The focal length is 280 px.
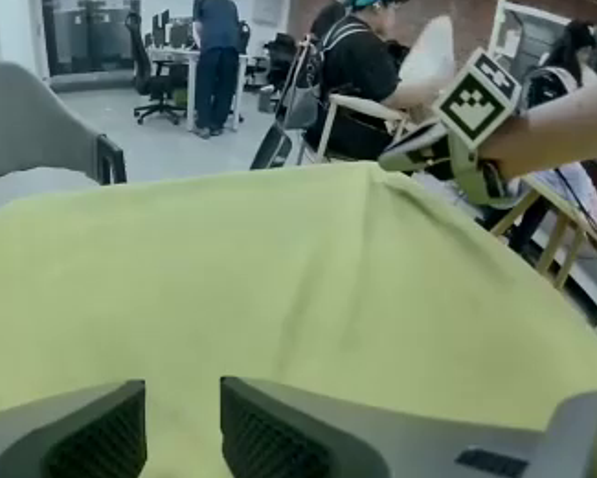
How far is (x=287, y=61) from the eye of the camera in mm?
3725

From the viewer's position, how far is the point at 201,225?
225 millimetres

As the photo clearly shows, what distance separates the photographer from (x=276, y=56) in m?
3.74

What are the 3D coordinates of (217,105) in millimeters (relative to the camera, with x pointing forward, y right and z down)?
(2398, -681, -1268)

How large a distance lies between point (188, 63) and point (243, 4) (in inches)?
144.03

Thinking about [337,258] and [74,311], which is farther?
[337,258]

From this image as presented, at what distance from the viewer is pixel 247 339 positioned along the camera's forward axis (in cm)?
15.3

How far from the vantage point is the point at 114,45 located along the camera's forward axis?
3809 mm

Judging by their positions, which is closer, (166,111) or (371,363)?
(371,363)

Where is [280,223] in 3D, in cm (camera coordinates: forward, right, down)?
(26.2, -1.7, -1.5)

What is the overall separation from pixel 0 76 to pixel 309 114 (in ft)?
3.93

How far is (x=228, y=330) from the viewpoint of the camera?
153 millimetres

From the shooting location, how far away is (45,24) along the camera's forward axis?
275.9 centimetres

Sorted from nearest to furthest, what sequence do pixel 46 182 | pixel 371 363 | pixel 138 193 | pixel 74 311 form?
pixel 74 311 < pixel 371 363 < pixel 138 193 < pixel 46 182

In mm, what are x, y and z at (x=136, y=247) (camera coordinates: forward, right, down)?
(178, -117, 6)

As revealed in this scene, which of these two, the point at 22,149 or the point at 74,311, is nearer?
the point at 74,311

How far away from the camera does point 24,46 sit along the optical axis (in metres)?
2.03

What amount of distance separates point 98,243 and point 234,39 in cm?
250.6

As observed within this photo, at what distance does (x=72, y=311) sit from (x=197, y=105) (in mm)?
2605

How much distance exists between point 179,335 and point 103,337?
43 mm

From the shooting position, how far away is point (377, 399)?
0.516ft

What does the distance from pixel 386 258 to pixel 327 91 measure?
1.16 metres

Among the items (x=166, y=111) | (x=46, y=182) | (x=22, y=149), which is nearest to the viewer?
(x=22, y=149)
